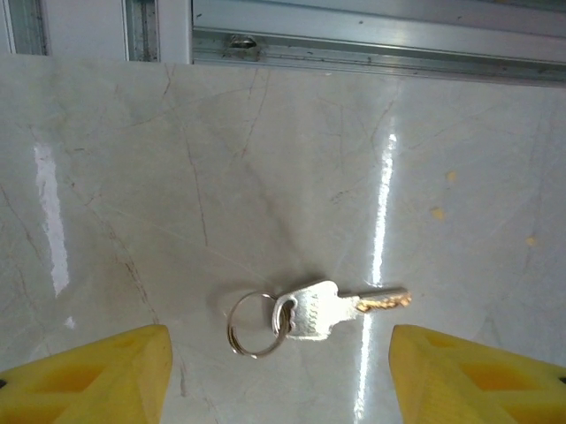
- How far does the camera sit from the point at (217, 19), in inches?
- About 4.2in
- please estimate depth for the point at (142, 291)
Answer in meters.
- About 0.102m
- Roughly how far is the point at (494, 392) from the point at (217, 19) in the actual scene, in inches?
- About 4.6in
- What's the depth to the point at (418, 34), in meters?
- About 0.120m
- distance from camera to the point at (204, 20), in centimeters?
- About 10.5cm
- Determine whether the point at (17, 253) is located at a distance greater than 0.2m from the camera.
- No
